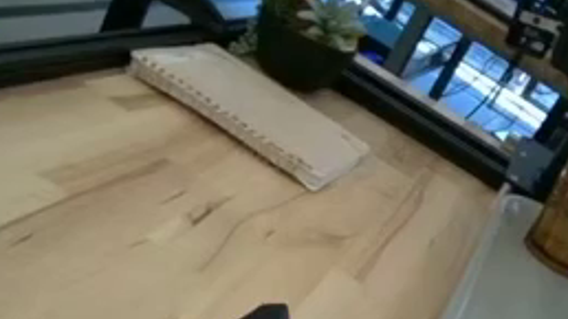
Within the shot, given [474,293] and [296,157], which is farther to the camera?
[296,157]

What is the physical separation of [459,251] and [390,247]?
0.253ft

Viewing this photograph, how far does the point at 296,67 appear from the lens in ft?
2.314

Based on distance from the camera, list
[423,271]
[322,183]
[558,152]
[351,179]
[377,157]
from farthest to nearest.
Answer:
[558,152], [377,157], [351,179], [322,183], [423,271]

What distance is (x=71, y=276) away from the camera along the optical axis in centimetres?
34.9

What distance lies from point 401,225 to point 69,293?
292 mm

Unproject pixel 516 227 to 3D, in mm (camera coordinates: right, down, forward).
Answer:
(223, 65, 657)

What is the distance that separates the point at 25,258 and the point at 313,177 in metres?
0.244

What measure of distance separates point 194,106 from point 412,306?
9.17 inches

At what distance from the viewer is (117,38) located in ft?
1.939

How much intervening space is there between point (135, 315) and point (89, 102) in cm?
20.9

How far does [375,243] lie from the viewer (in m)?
0.511

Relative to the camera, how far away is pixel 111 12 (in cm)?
71.7

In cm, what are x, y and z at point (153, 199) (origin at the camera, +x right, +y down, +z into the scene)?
(-7.5, 2.4, 43.7)

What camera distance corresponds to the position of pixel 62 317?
32.3 centimetres

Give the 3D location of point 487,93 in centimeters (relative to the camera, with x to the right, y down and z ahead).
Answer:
(99.5, -32.1, 339.6)

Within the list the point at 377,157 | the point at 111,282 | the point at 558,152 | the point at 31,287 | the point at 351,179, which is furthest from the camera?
the point at 558,152

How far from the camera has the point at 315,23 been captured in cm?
67.2

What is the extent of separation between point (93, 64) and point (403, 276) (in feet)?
0.904

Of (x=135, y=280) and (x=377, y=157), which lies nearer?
(x=135, y=280)

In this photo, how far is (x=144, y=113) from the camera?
533 millimetres

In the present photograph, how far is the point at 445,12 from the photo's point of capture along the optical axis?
6.816 ft

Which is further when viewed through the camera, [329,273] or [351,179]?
[351,179]
